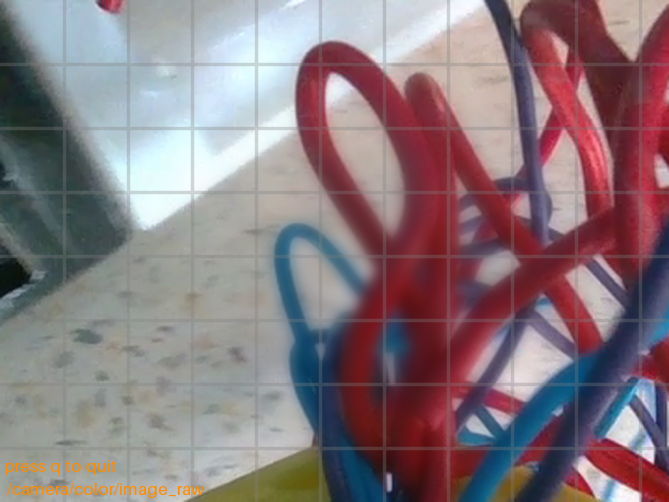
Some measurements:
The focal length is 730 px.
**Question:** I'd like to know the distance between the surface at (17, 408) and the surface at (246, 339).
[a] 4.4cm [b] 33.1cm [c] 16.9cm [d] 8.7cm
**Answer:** a

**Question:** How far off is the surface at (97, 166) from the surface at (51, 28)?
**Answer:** 2.2cm.

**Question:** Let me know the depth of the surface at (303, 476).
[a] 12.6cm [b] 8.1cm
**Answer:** b

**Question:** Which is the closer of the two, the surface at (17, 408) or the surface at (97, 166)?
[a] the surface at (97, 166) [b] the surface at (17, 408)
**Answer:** a

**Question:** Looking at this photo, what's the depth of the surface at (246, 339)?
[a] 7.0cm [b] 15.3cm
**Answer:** b

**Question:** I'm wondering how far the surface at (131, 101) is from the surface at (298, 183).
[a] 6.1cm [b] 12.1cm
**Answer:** a

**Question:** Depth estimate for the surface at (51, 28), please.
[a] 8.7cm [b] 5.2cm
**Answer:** a

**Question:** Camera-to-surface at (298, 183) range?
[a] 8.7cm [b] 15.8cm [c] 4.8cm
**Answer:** b

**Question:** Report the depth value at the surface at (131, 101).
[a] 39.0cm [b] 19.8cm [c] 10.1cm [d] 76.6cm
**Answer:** c

